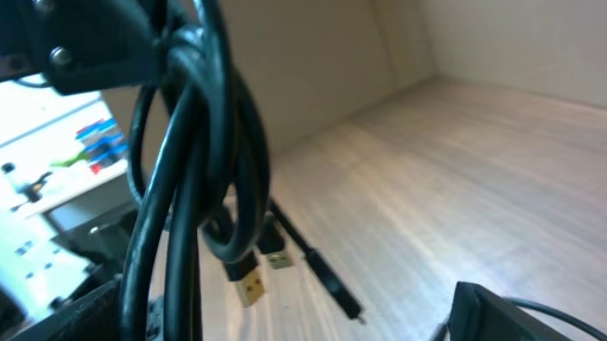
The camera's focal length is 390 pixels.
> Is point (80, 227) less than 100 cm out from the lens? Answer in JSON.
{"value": false}
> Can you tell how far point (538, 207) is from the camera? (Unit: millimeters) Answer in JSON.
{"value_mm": 484}
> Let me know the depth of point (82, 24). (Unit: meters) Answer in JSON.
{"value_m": 0.128}
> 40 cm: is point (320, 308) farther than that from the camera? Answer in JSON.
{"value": true}
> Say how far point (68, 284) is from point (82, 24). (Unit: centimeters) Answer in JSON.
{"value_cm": 36.9}
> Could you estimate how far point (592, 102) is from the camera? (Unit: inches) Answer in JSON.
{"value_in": 24.4}
